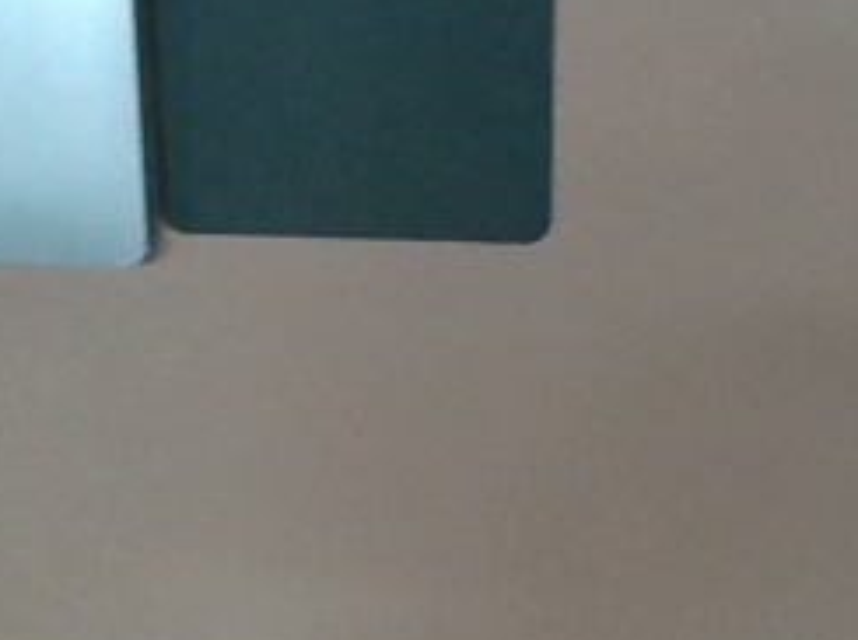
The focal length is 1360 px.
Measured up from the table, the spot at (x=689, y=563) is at 0.0 inches.
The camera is 21.5 inches above the table.
